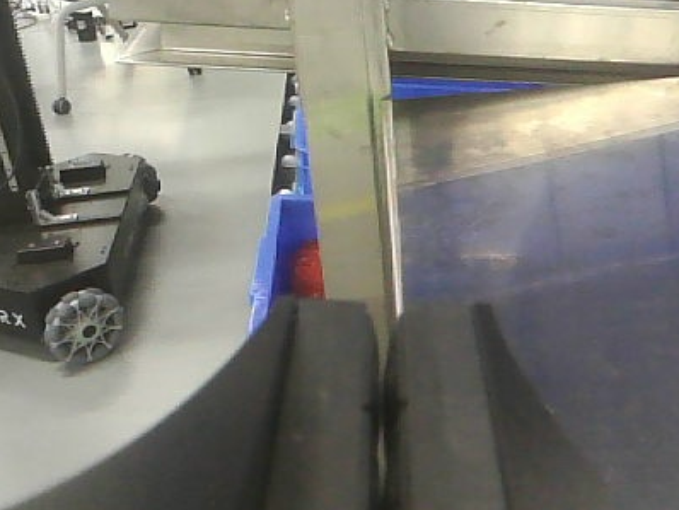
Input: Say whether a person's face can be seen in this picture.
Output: No, no face is visible.
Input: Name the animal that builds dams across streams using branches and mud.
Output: The beaver builds dams from branches and mud.
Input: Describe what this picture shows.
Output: Dark gripper fingers point toward a metal frame with a blue bin holding something red behind it, while a black wheeled robot base sits on the grey floor to the left.
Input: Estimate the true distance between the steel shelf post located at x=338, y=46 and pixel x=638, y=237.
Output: 25.5cm.
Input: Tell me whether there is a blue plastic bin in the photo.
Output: Yes, a blue plastic bin is partly visible behind the metal post.
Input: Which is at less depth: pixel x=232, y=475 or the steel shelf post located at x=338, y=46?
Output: Pixel x=232, y=475.
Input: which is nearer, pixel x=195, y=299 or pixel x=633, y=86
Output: Pixel x=633, y=86.
